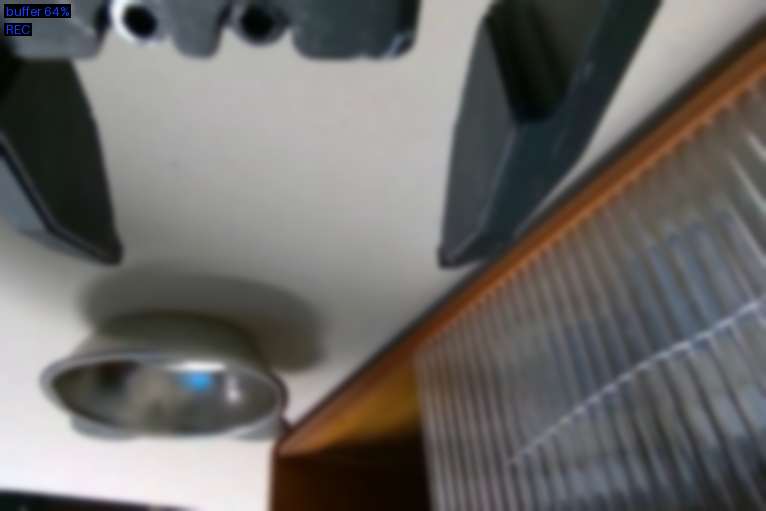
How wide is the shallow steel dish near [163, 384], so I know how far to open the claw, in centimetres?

Around 13.5 cm, I'd say.

